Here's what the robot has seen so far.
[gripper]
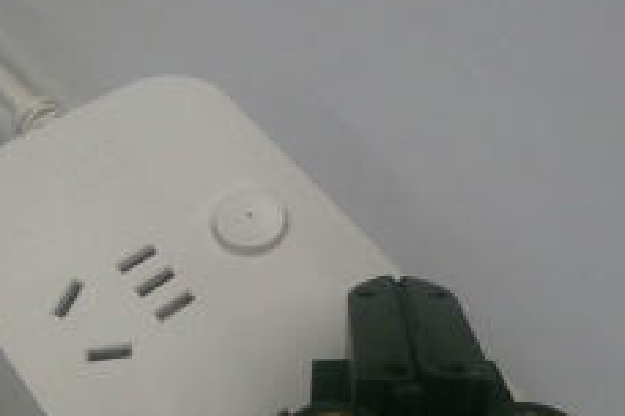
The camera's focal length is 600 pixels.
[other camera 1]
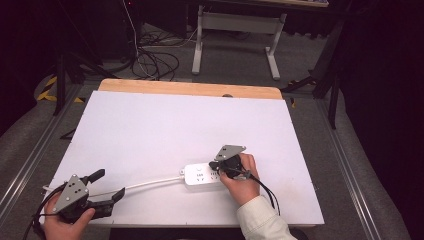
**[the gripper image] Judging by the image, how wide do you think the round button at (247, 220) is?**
14 mm.

